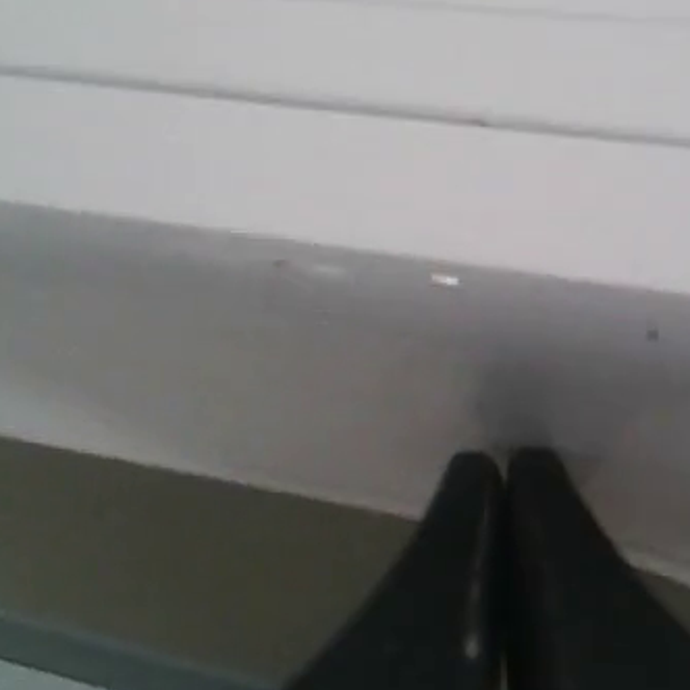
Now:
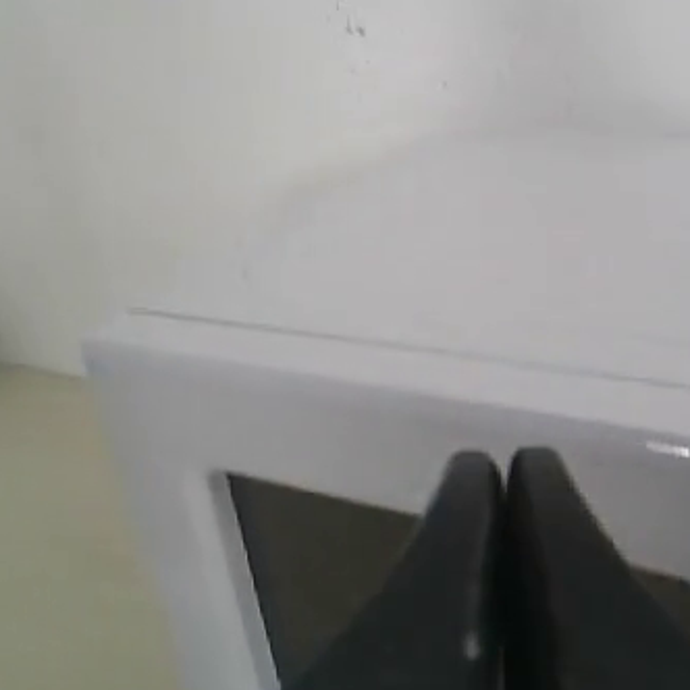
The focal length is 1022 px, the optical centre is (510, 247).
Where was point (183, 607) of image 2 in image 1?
out of view
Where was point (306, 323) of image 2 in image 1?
out of view
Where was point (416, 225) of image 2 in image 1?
out of view
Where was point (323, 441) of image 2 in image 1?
out of view
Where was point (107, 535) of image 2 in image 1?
out of view
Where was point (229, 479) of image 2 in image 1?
out of view
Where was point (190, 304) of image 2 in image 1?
out of view
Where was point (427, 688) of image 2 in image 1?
on the gripper
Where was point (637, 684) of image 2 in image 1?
on the gripper
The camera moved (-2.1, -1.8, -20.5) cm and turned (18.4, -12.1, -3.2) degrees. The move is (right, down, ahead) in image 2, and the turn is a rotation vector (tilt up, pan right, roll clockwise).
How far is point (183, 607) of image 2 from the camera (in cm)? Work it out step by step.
Same point in image 1: out of view, so can't triangulate
Depth by eye ≈ 46.4 cm
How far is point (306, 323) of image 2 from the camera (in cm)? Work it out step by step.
Same point in image 1: out of view, so can't triangulate
Depth by eye ≈ 40.9 cm
